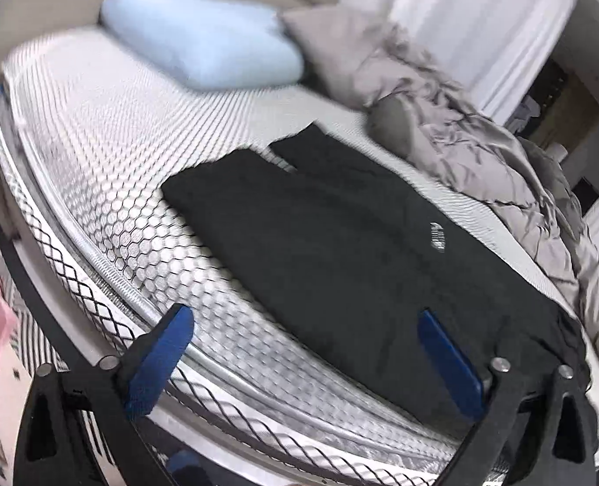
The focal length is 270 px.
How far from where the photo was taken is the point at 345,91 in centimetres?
62.0

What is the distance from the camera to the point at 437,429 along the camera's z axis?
176 millimetres

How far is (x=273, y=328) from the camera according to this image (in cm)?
18.4

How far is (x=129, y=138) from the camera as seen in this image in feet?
0.766

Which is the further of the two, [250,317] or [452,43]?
[452,43]

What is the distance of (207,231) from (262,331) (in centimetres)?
8.3

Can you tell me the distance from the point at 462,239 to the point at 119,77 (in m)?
0.649

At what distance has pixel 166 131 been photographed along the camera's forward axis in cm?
27.0

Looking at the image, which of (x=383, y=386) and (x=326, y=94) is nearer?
(x=383, y=386)

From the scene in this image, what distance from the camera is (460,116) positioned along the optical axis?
2.622 ft

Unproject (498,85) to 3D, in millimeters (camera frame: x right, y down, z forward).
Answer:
(1519, -1194, 1391)

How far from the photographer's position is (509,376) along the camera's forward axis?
0.060 meters

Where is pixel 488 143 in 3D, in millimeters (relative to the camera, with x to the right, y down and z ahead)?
(689, -357, 769)

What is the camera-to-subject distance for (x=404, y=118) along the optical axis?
0.621m

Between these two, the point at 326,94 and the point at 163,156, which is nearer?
the point at 163,156

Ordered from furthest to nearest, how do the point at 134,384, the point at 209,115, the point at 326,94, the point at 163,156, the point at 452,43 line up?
the point at 452,43 > the point at 326,94 > the point at 209,115 > the point at 163,156 > the point at 134,384

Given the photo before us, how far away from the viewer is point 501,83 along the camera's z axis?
136.8 centimetres

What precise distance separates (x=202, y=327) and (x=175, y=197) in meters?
0.103

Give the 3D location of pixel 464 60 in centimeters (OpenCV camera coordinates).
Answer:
(126.5, -139.7, 144.6)

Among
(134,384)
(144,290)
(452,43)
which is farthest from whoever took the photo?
(452,43)

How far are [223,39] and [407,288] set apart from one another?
50.6 cm

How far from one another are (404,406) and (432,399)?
3.5 centimetres

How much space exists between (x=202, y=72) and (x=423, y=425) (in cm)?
53.7
